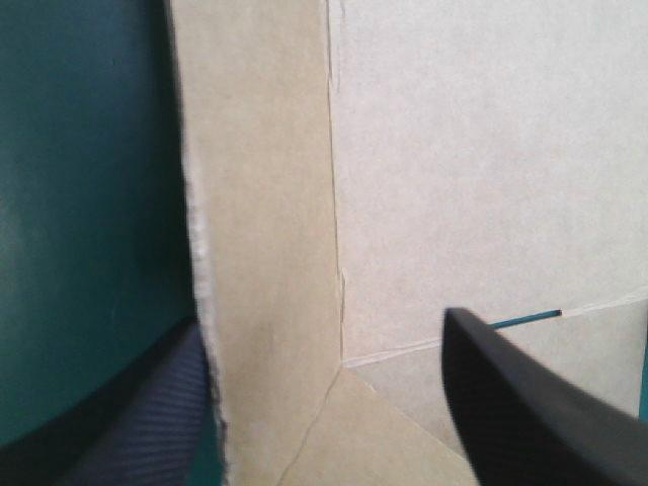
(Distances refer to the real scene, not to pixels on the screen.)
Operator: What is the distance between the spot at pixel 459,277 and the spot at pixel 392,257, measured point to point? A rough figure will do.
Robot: roughly 4 cm
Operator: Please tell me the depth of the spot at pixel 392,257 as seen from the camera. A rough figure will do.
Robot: roughly 22 cm
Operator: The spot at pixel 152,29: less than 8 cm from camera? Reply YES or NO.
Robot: NO
